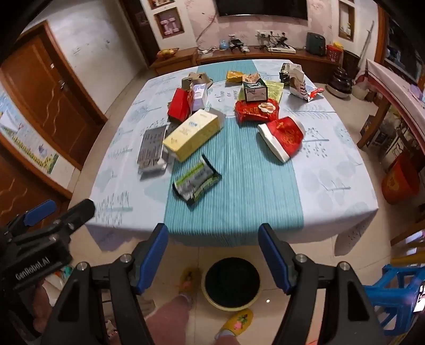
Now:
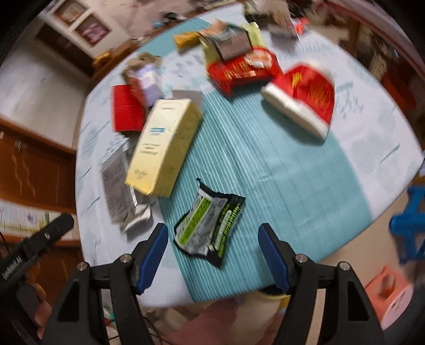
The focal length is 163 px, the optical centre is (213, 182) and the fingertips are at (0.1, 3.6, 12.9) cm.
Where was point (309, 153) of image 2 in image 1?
[270, 167]
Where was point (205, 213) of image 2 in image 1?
[198, 170]
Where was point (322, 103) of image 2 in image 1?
[290, 142]
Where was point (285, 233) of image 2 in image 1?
[237, 202]
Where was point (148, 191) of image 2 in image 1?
[174, 149]
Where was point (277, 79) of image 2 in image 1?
[269, 122]
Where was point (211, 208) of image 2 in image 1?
[203, 170]
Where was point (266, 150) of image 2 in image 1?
[245, 157]
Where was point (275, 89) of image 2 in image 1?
[265, 126]
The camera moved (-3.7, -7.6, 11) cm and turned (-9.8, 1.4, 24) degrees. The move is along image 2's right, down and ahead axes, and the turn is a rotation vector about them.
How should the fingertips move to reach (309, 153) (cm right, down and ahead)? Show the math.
In image 1: (270, 167)
Lens distortion: too large to triangulate
Depth: about 14.8 cm
Right of the camera: about 10.2 cm
Down from the camera: about -3.1 cm
From the fingertips = (right, down, depth) - fingertips = (10.2, -3.1, 14.8) - (0.1, 3.6, 12.9) = (10.1, -6.7, 1.9) cm
Would closing now pinch that exact spot? no
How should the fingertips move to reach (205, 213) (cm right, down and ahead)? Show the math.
In image 1: (198, 170)
Lens distortion: small
With the camera's turn undone = (198, 170) rotated by (9.8, -1.4, -24) degrees = (184, 150)
Shift in y = 150 - 213 = -63 px
Pixels from centre = 150 - 182 = -32 px
Depth = (focal length * move down - pixels from centre * move ahead) / shift = (163 * (-7.6) - (-32) * 11) / (-63) = (-1238.8 - (-352)) / (-63) = -886.8 / (-63) = 14.1 cm
Right of the camera = (x - centre x) * depth / focal length = (205 - 213) * 14.1 / 163 = -0.7 cm
Down from the camera = (y - centre y) * depth / focal length = (213 - 182) * 14.1 / 163 = 2.7 cm
From the fingertips = (right, down, depth) - fingertips = (-0.7, 2.7, 14.1) - (0.1, 3.6, 12.9) = (-0.8, -0.9, 1.2) cm
Would closing now pinch that exact spot? maybe
